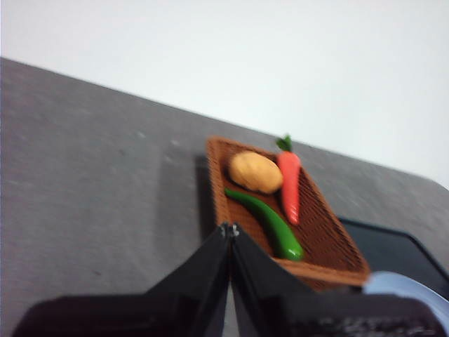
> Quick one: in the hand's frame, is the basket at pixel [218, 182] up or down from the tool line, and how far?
94 millimetres down.
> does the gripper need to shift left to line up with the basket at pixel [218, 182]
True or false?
True.
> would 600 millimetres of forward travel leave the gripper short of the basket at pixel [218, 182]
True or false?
False.
